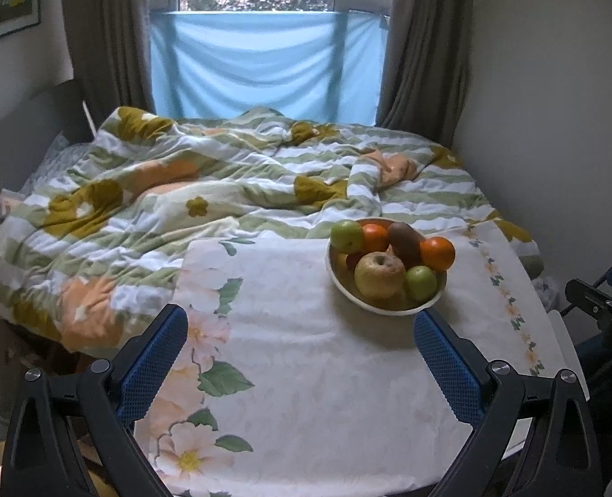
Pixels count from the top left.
Estimate how far the spot at x=473, y=212 lies from the spot at x=423, y=222 in the physical scene.
27.3cm
I'd like the distance from the camera to the brown kiwi at pixel x=405, y=242.
40.9cm
What is the distance between the camera and the rumpled flowered quilt at pixel x=168, y=188?
80.3cm
Not the pixel distance, the real one: how far is the floral tablecloth at pixel x=304, y=383 from the rumpled flowered quilt at pixel x=168, y=188?
74.3cm
Tell me if the yellowish apple at pixel x=379, y=274 is nearer to the camera than 15cm. Return a boolean.
false
What's the distance from my viewpoint to the floral tablecloth at pixel x=304, y=383?
31.9cm
What depth does the camera see the spot at x=473, y=212 at?
88.1cm
